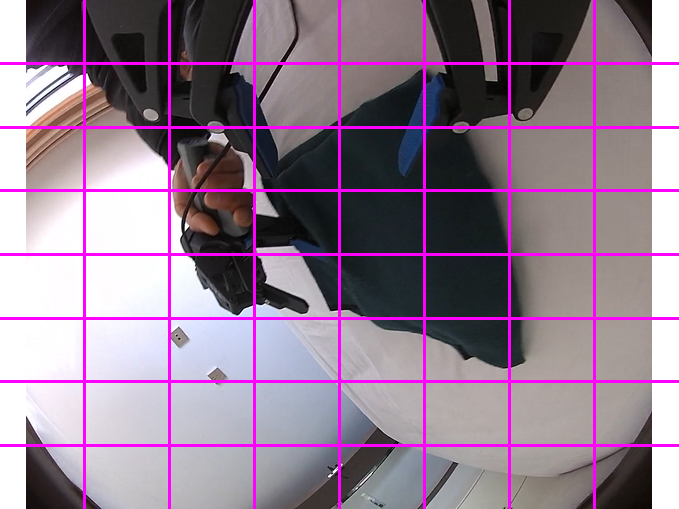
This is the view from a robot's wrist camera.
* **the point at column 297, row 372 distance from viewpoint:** 4.7 feet
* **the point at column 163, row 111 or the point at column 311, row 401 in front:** the point at column 163, row 111
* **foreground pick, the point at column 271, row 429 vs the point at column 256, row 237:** the point at column 256, row 237
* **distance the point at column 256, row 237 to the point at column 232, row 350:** 4.2 feet
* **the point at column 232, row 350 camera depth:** 4.1 feet
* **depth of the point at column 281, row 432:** 4.2 feet
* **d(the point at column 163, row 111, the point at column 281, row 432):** 6.3 feet
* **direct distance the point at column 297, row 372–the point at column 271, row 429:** 1.7 feet
